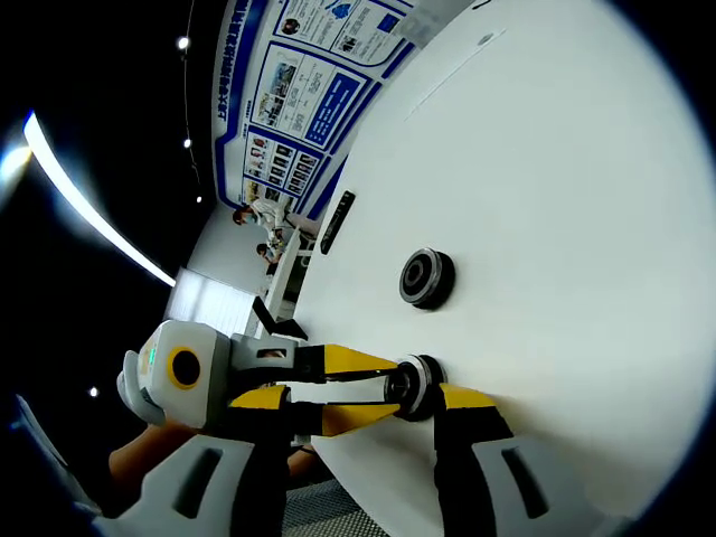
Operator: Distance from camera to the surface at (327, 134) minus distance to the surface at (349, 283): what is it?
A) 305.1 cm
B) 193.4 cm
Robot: B)
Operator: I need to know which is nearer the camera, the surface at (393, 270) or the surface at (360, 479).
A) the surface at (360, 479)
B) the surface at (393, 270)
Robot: A)
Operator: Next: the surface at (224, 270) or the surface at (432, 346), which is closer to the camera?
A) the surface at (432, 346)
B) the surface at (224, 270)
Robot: A)
